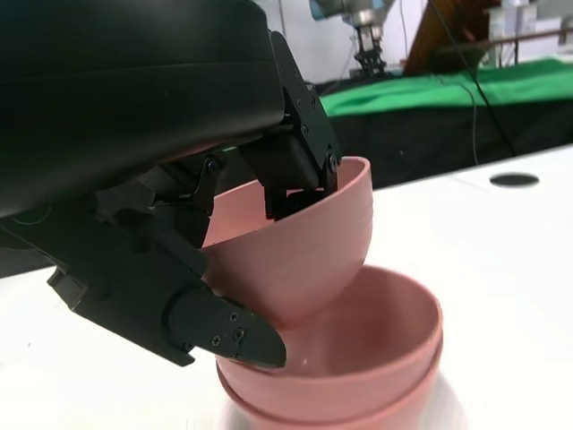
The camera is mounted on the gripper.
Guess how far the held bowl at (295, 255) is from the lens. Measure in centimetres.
12.0 cm from the camera.
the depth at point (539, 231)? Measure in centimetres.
Close to 34.2 cm.
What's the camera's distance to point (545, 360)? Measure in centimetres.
20.4 cm from the camera.
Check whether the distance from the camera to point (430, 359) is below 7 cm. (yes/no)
No
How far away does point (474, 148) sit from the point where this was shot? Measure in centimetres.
74.2 cm from the camera.
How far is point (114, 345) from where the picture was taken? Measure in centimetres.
Roughly 29.1 cm.
